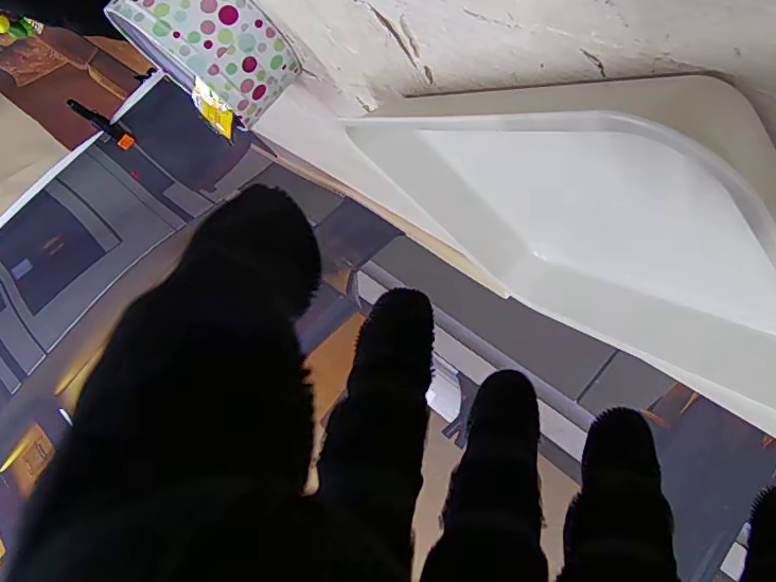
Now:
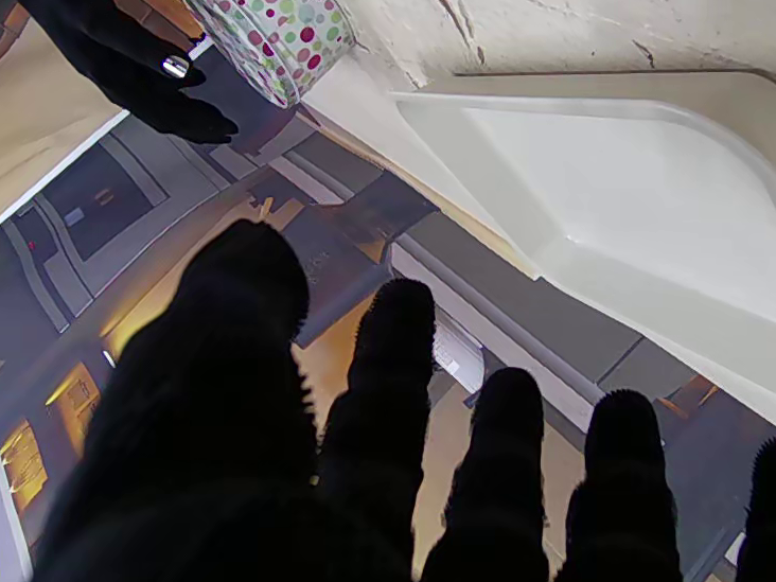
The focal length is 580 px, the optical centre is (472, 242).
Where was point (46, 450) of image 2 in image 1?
[2, 520]
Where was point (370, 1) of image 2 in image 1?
[311, 26]
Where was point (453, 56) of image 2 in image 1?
[401, 77]
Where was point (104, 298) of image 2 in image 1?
[57, 353]
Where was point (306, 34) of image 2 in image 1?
[249, 64]
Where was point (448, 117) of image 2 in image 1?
[401, 140]
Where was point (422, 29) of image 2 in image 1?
[367, 51]
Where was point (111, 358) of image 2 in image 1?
[68, 414]
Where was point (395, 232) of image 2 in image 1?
[360, 260]
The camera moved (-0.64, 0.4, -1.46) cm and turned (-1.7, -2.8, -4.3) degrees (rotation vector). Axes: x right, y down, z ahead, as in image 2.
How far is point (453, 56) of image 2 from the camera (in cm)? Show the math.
In image 1: (401, 77)
Lens distortion: small
With the camera's turn undone = (401, 77) rotated by (1.7, 2.8, 4.3) degrees = (442, 55)
Disparity in x = 442 - 453 = -11 px
Pixels from centre = 442 - 472 = -30 px
Depth = (focal length * move right - pixels from centre * move ahead) / disparity = (580 * (-0.64) - (-30) * (-1.46)) / (-11) = (-371.2 - 43.8) / (-11) = -415 / (-11) = 37.7 cm
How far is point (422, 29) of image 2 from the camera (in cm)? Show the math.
In image 1: (367, 51)
Lens distortion: small
With the camera's turn undone = (367, 51) rotated by (1.7, 2.8, 4.3) degrees = (410, 27)
Disparity in x = 410 - 422 = -12 px
Pixels from centre = 410 - 472 = -62 px
Depth = (focal length * move right - pixels from centre * move ahead) / disparity = (580 * (-0.64) - (-62) * (-1.46)) / (-12) = (-371.2 - 90.52) / (-12) = -461.72 / (-12) = 38.5 cm
